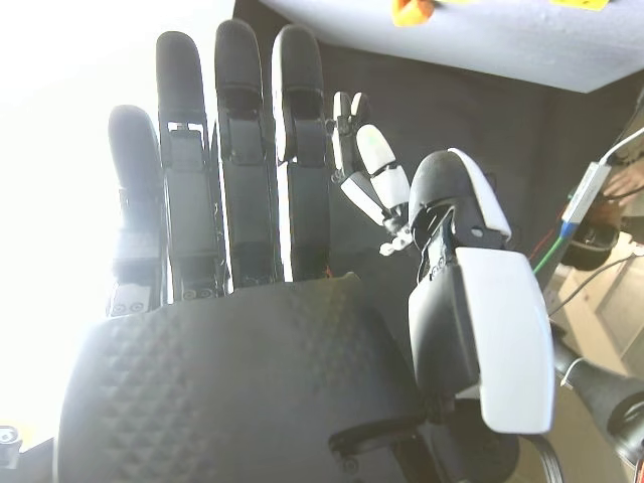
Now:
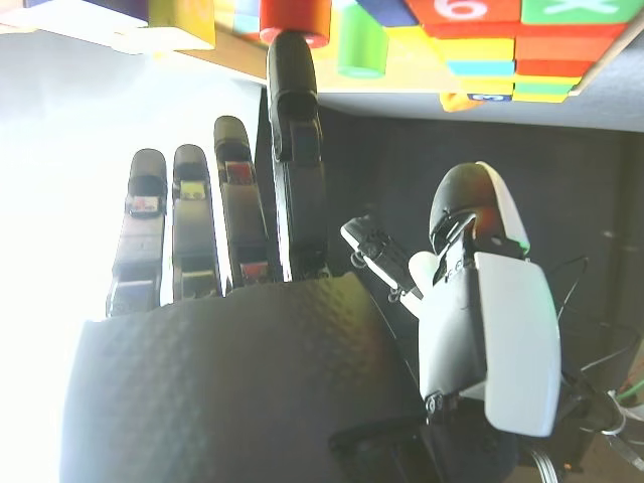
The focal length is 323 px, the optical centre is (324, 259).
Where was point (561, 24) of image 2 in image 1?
out of view
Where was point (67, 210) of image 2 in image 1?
[56, 71]
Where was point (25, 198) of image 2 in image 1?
[18, 49]
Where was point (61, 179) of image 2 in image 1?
[54, 39]
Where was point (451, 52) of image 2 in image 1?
out of view
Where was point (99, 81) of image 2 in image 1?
out of view
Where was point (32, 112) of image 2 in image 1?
out of view
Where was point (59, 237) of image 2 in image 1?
[45, 95]
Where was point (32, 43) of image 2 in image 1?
out of view
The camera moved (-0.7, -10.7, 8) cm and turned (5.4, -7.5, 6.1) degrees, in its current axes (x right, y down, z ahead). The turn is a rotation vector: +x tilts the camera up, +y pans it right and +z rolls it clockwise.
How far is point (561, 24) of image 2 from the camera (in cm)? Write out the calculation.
Match in image 1: out of view, so can't triangulate
Estimated depth ~ 8.8 cm
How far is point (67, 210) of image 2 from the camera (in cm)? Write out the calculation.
Match in image 1: (56, 71)
Lens distortion: too large to triangulate
Estimated depth ~ 35.8 cm
